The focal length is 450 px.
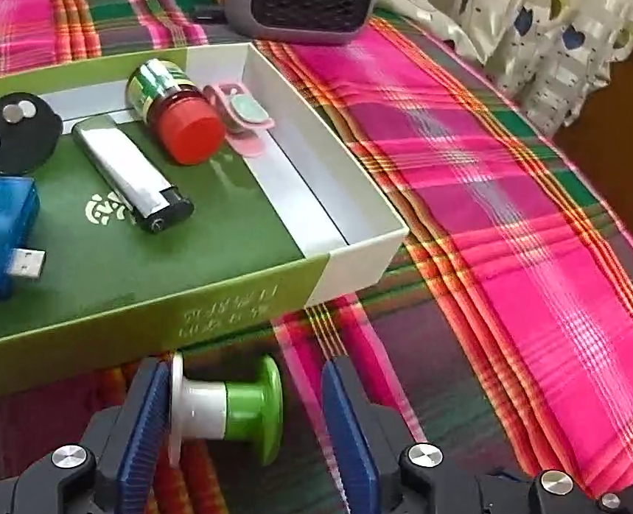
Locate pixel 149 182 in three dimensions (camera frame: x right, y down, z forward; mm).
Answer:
(-68, -31, 175)

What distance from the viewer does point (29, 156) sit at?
0.554 feet

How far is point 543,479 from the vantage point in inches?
2.86

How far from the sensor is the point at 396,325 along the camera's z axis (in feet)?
0.596

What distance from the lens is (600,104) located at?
790 millimetres

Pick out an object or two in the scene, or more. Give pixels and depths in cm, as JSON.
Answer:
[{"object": "green box", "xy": [65, 340], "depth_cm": 11.0}, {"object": "green-and-white spool", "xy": [224, 407], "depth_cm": 11.8}]

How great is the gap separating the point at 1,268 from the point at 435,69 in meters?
0.355

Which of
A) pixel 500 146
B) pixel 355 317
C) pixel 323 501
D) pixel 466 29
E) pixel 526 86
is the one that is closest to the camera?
pixel 323 501

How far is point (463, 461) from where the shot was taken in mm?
152

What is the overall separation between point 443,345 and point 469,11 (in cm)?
51.2

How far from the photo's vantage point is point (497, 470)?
0.152 metres

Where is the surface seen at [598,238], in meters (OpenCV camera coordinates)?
(0.197, -0.012, 0.270)

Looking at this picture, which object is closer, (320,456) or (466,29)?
(320,456)

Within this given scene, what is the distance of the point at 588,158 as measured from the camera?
84.8cm

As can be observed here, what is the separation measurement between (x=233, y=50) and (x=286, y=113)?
5.1cm

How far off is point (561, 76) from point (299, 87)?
71.9 centimetres

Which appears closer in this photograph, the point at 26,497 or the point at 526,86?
the point at 26,497

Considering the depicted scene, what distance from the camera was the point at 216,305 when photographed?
5.33 inches
